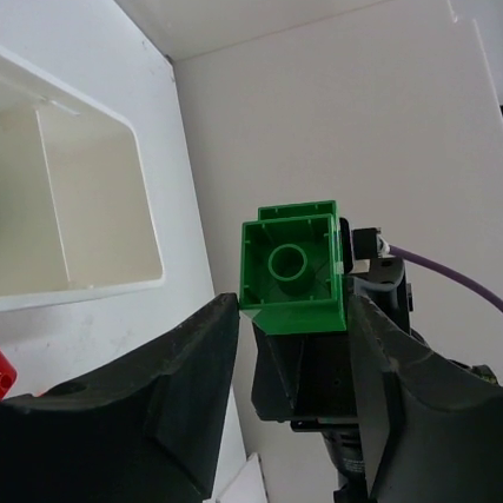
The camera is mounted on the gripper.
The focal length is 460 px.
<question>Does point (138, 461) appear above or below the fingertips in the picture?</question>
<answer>below</answer>
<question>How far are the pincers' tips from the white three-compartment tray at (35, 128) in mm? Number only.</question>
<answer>257</answer>
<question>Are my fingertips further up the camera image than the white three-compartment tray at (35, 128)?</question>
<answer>no</answer>
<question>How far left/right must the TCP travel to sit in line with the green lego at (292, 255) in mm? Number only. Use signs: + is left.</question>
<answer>+2</answer>
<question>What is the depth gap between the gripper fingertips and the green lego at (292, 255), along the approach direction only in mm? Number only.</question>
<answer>16</answer>
